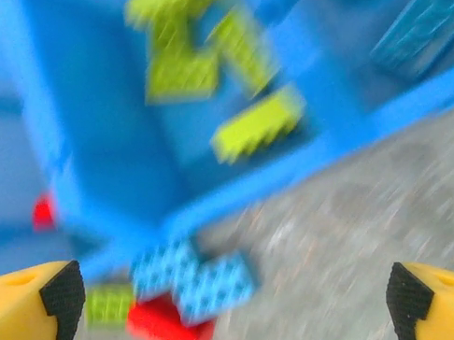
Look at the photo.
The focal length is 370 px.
What's the spacing between the jaw tips and the red plastic block @ (153, 319) in cm? No need to be exact. Answer: About 22 cm.
how much left or right till im lined up with the blue bin @ (131, 170)
(in cm) No need to be exact. Answer: That's 7 cm left.
How far away along the pointing direction is the blue bin @ (131, 170) from the gripper fingertips in cm? No need to be exact. Answer: Roughly 15 cm.
